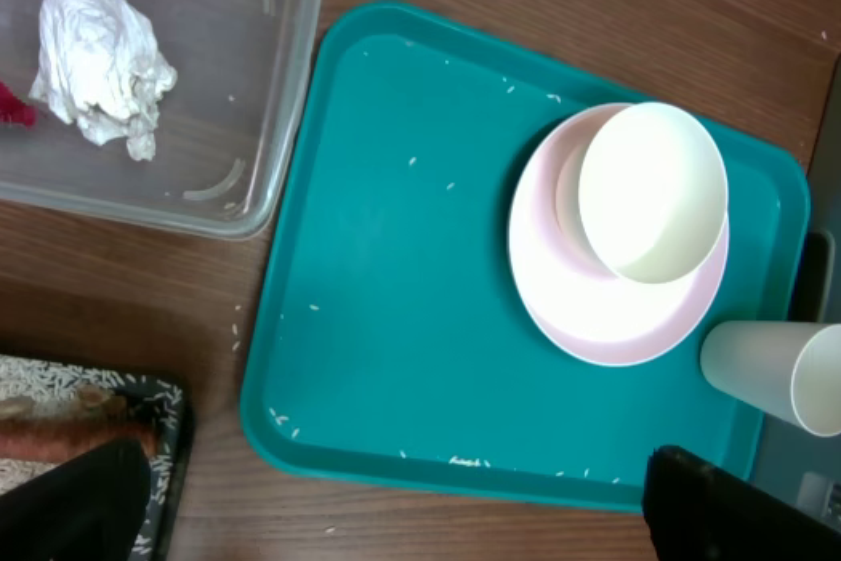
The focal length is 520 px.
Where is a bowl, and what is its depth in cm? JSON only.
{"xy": [651, 173], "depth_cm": 38.6}
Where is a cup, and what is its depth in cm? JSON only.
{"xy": [793, 367], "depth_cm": 33.5}
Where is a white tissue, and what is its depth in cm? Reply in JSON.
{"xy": [106, 76], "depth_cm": 25.6}
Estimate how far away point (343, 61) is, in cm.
32.7
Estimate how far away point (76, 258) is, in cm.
29.8
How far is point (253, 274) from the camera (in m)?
0.33
